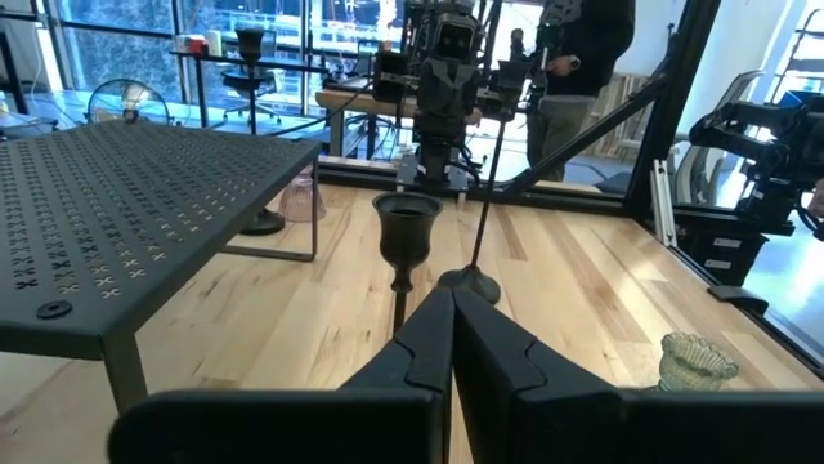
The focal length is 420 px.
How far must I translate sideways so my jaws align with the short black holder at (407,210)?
left by 0.014m
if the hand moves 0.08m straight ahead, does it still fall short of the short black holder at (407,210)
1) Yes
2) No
1
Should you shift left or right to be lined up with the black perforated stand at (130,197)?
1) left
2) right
1
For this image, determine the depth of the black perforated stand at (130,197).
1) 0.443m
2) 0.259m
2
